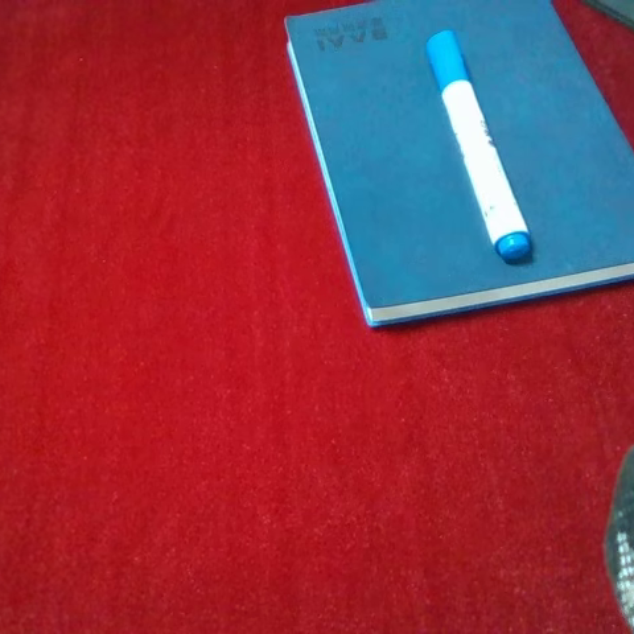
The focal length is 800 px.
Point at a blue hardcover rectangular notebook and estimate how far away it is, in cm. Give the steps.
Location: (395, 198)
Edges: (323, 174), (614, 120)
Size in the image = √((614 - 323)² + (174 - 120)²) = 296 px
Real size ≈ 15.3 cm
Depth = focal length × real size / size in the image = 800 × 15.3 / 296 = 41.4 cm
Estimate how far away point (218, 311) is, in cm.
39.7
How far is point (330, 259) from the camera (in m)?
0.41
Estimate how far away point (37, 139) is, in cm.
46.0
